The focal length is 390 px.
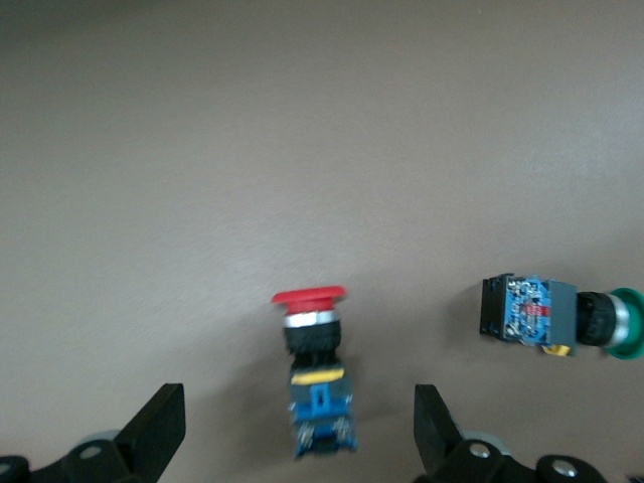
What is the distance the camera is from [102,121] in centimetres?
23.0

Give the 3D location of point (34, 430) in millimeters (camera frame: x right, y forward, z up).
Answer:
(-153, 204, -97)

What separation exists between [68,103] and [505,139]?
26.7 cm

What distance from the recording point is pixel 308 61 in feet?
0.80

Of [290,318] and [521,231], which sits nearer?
[290,318]

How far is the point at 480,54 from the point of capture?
251 millimetres

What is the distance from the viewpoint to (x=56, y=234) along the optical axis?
0.718 ft

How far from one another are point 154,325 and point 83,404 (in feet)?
0.18

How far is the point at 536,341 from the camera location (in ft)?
0.65

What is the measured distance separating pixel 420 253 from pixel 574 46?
0.579 feet

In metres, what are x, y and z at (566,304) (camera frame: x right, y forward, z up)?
(0.125, 0.201, -0.030)

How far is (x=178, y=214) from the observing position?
0.737 feet

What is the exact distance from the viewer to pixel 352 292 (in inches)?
8.82

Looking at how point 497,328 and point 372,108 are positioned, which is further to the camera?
point 372,108

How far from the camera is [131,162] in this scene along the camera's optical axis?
0.23m

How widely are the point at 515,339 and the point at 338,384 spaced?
95 millimetres

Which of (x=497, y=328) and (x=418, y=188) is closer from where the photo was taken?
(x=497, y=328)

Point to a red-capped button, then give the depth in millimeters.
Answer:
(313, 377), 183 millimeters
